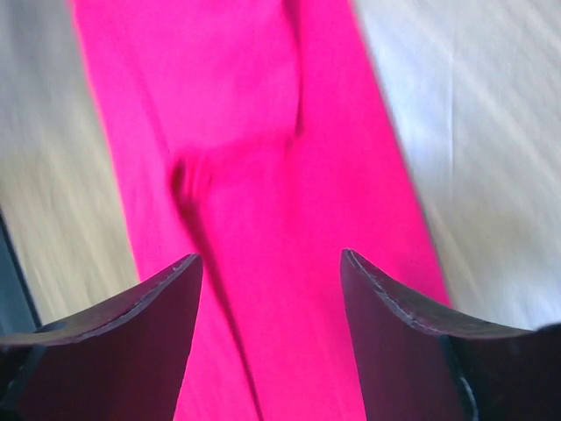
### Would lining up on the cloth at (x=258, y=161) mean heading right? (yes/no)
no

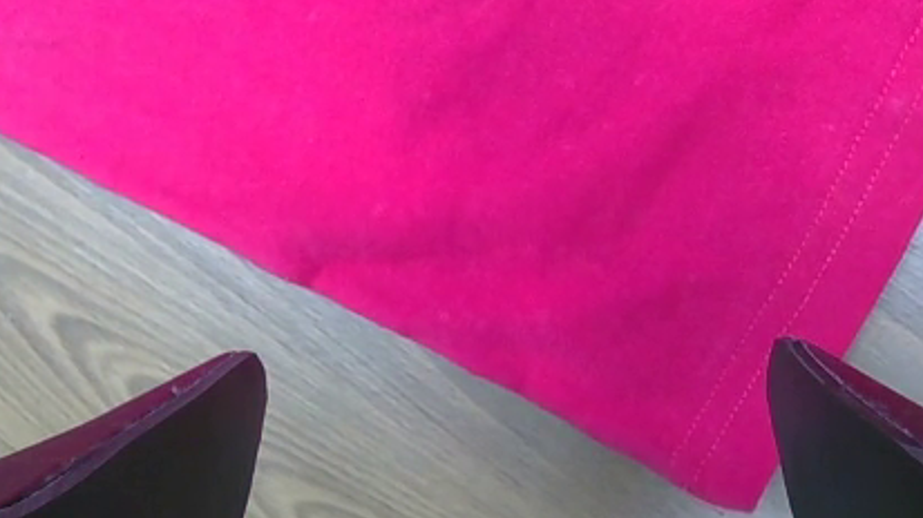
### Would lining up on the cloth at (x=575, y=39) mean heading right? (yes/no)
yes

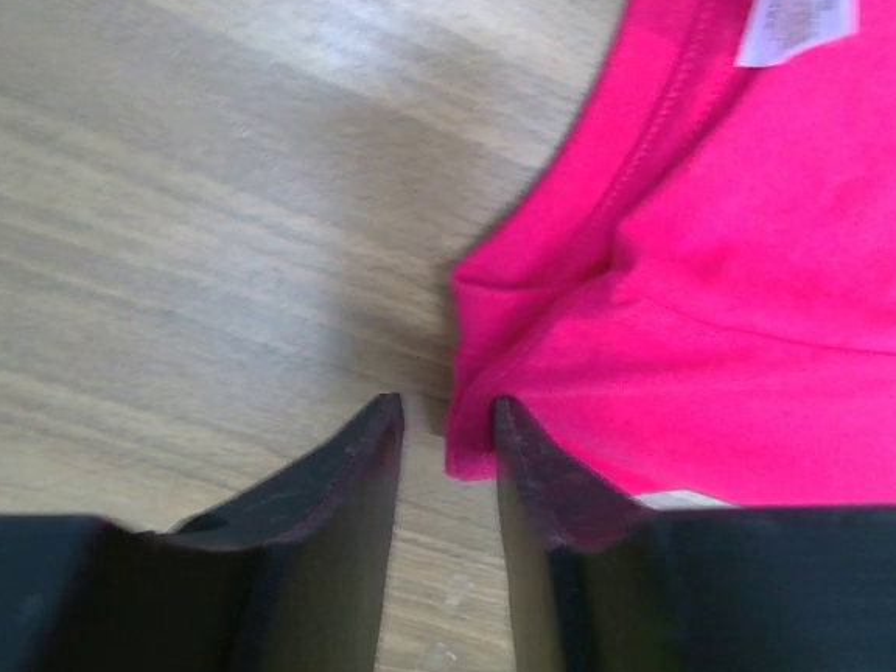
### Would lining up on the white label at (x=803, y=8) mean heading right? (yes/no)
yes

